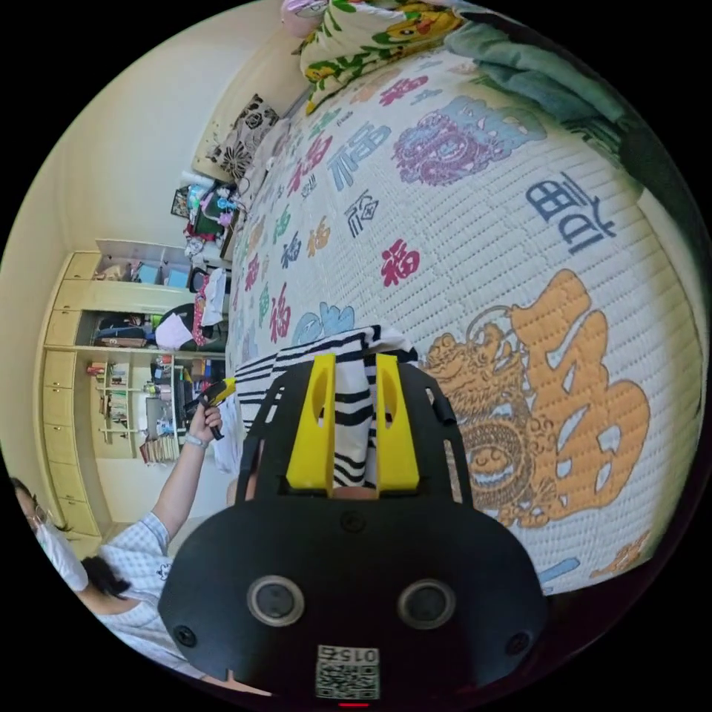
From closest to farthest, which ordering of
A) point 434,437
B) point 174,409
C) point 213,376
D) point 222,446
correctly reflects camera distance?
point 434,437 → point 222,446 → point 174,409 → point 213,376

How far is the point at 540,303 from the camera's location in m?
0.103

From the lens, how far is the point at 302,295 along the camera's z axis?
13.04 inches

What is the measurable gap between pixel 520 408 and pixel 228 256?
7.297ft

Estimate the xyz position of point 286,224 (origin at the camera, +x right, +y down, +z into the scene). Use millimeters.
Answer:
(-167, -324, 418)

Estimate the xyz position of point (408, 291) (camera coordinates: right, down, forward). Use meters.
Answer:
(0.047, -0.064, 0.183)

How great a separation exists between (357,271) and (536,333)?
0.196 meters

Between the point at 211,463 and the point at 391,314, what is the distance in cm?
294.7

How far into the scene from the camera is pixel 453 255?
150mm

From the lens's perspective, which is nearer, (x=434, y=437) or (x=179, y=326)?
(x=434, y=437)

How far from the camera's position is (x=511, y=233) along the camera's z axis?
0.113 meters

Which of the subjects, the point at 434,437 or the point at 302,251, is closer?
the point at 434,437

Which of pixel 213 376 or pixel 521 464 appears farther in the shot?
pixel 213 376

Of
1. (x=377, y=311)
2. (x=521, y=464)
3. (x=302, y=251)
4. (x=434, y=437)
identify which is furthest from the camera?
(x=302, y=251)

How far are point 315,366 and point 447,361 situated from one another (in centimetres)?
10.5

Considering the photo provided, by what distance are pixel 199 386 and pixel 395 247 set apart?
2850mm

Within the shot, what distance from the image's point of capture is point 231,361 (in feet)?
2.586

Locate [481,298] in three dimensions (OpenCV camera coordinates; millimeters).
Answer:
(92, -46, 134)

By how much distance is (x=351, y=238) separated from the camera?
0.246 m

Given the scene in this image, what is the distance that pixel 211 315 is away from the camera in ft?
4.066

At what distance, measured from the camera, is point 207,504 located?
1887 millimetres

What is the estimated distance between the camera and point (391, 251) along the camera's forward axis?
0.198m

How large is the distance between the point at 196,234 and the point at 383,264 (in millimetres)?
2255
